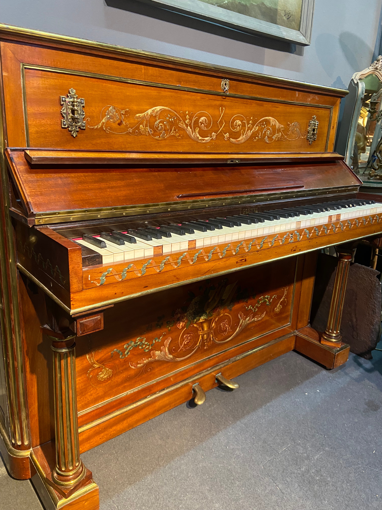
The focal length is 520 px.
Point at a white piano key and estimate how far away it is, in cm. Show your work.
Position in the image: (128, 250)
Endpoints: (103, 240), (144, 255)
Apparent size = √((144 − 103)² + (255 − 240)²) = 44 px
Real size ≈ 11.1 cm
Distance from the camera = focal length × real size ÷ apparent size = 520 × 11.1 ÷ 44 = 131.2 cm
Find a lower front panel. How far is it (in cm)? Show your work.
Position in the image: (180, 336)
Endpoints: (77, 388), (297, 277)
Apparent size = √((297 − 77)² + (388 − 277)²) = 246 px
Real size ≈ 94.0 cm
Distance from the camera = focal length × real size ÷ apparent size = 520 × 94.0 ÷ 246 = 198.7 cm
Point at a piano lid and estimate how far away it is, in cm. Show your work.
Position in the image: (161, 181)
Endpoints: (13, 186), (354, 176)
Apparent size = √((354 − 13)² + (186 − 176)²) = 341 px
Real size ≈ 105.9 cm
Distance from the camera = focal length × real size ÷ apparent size = 520 × 105.9 ÷ 341 = 161.5 cm
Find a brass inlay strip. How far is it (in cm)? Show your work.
Position in the image: (183, 204)
Endpoints: (35, 220), (356, 189)
Apparent size = √((356 − 35)² + (220 − 189)²) = 322 px
Real size ≈ 100.4 cm
Distance from the camera = focal length × real size ÷ apparent size = 520 × 100.4 ÷ 322 = 162.1 cm
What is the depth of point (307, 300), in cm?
255.5
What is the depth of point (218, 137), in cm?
185.7
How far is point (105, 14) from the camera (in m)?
1.807
